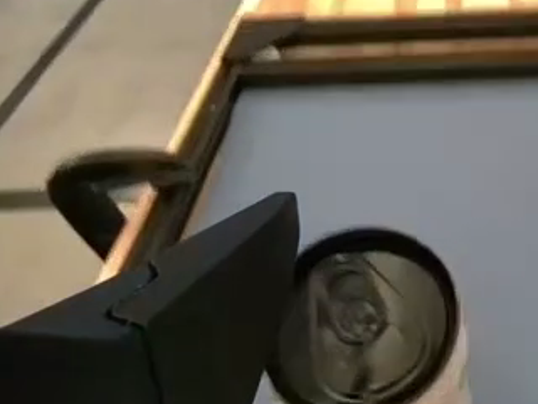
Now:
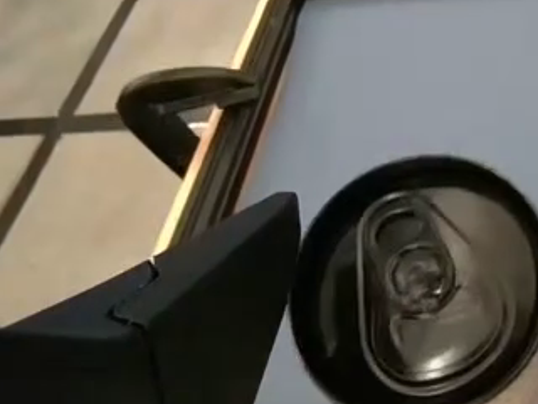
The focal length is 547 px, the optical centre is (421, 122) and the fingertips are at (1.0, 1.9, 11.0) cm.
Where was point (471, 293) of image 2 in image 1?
[398, 329]
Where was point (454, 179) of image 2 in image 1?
[386, 246]
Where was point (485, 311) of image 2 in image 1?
[407, 344]
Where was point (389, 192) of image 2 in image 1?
[336, 253]
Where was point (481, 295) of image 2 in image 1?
[405, 332]
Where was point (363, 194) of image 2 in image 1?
[319, 253]
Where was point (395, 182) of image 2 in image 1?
[341, 247]
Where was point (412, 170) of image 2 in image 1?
[354, 239]
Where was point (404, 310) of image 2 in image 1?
[347, 341]
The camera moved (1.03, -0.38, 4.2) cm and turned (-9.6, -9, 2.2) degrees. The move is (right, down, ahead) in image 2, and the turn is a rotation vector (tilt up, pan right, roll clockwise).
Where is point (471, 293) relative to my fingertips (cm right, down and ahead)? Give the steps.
Match in image 1: (398, 329)
Lens distortion: small
Without the rotation = (398, 329) rotated by (9.6, 9, -2.2) degrees = (489, 230)
Disparity in y = 230 − 293 = -63 px
Pixels from centre = 230 − 122 = 108 px
Depth = (focal length × move down − pixels from centre × move ahead) / disparity = (547 × (-0.38) − 108 × 4.2) / (-63) = (-207.86 − 453.6) / (-63) = -661.46 / (-63) = 10.5 cm
Right of the camera = (x − centre x) × depth / focal length = (471 − 421) × 10.5 / 547 = 1.0 cm
Down from the camera = (y − centre y) × depth / focal length = (293 − 122) × 10.5 / 547 = 3.3 cm
From the fingertips = (right, down, depth) − fingertips = (1.0, 3.3, 10.5) − (1.0, 1.9, 11.0) = (0.0, 1.4, -0.5) cm
Is that point where the fingertips would close? maybe
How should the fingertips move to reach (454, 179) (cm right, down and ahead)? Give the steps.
Match in image 1: (386, 246)
Lens distortion: small
Without the rotation = (386, 246) rotated by (9.6, 9, -2.2) degrees = (475, 152)
Disparity in y = 152 − 179 = -27 px
Pixels from centre = 152 − 122 = 30 px
Depth = (focal length × move down − pixels from centre × move ahead) / disparity = (547 × (-0.38) − 30 × 4.2) / (-27) = (-207.86 − 126) / (-27) = -333.86 / (-27) = 12.4 cm
Right of the camera = (x − centre x) × depth / focal length = (454 − 421) × 12.4 / 547 = 0.7 cm
Down from the camera = (y − centre y) × depth / focal length = (179 − 122) × 12.4 / 547 = 1.3 cm
From the fingertips = (right, down, depth) − fingertips = (0.7, 1.3, 12.4) − (1.0, 1.9, 11.0) = (-0.3, -0.6, 1.4) cm
Is that point where the fingertips would close? no
